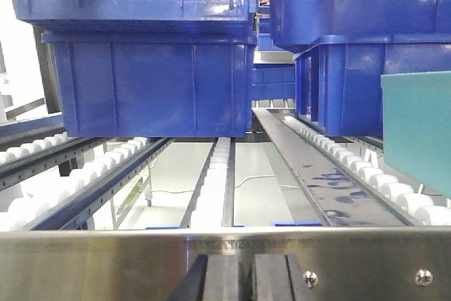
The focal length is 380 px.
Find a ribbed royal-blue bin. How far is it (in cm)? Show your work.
Position in the image: (128, 85)
Endpoints: (59, 83), (251, 85)
Span in pixels = √((251 - 59)² + (85 - 83)²) = 192 px
True span ≈ 32.4 cm
Depth = focal length · true span / span in pixels = 380 · 32.4 / 192 = 64.1 cm
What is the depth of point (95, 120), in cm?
67.7
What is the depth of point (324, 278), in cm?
20.2
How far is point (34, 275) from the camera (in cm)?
19.6
